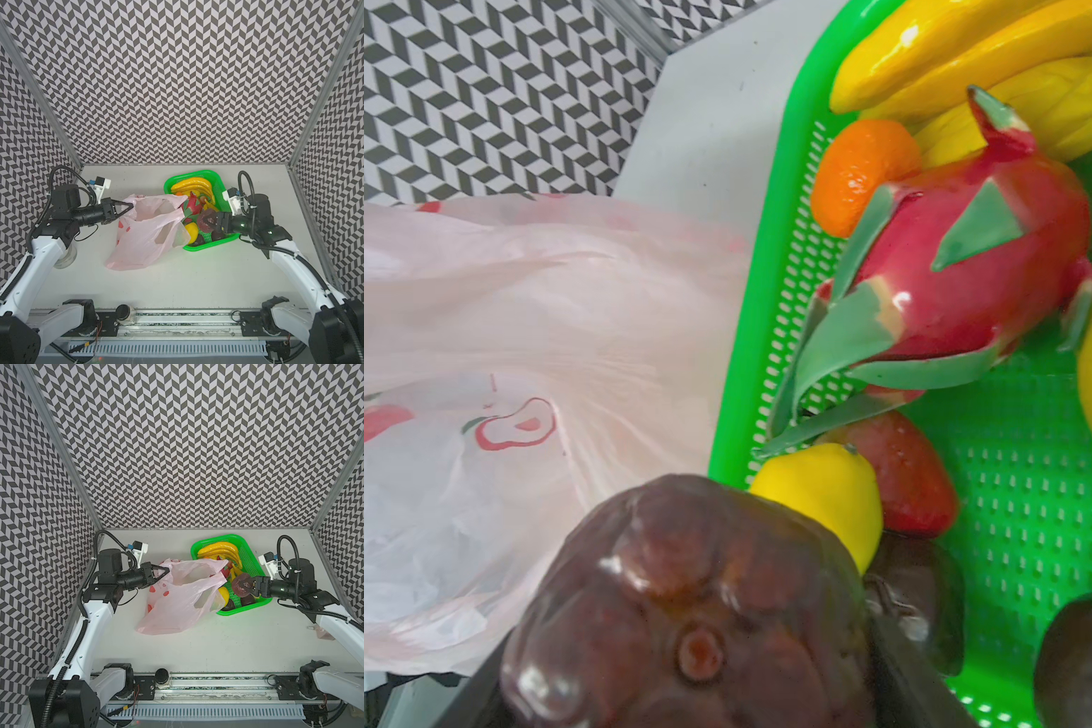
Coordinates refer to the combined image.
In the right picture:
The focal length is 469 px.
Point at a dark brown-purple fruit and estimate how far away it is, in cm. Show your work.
Position in the image: (687, 602)
Opposite edges: (515, 631), (867, 631)
Span in pixels = 867 - 515 = 352 px
Physical span ~ 5.5 cm
Distance = focal length * physical span / span in pixels = 469 * 5.5 / 352 = 7.3 cm
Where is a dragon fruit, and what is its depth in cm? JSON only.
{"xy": [973, 265], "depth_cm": 19.1}
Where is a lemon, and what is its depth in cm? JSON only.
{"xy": [820, 490], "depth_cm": 19.2}
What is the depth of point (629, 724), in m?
0.063
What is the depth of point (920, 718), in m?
0.064
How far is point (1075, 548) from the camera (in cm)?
20.7
